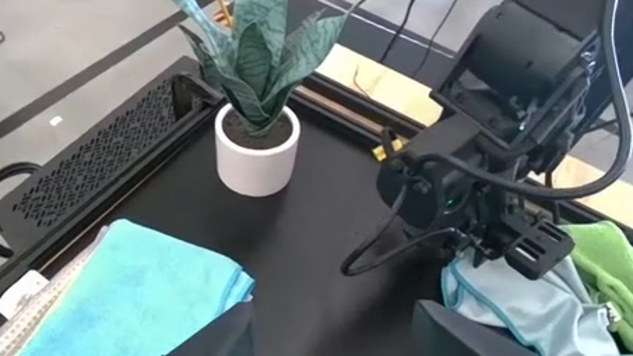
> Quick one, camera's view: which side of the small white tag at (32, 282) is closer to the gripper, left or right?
right
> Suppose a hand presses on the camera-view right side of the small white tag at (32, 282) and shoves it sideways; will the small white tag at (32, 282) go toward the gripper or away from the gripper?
away from the gripper
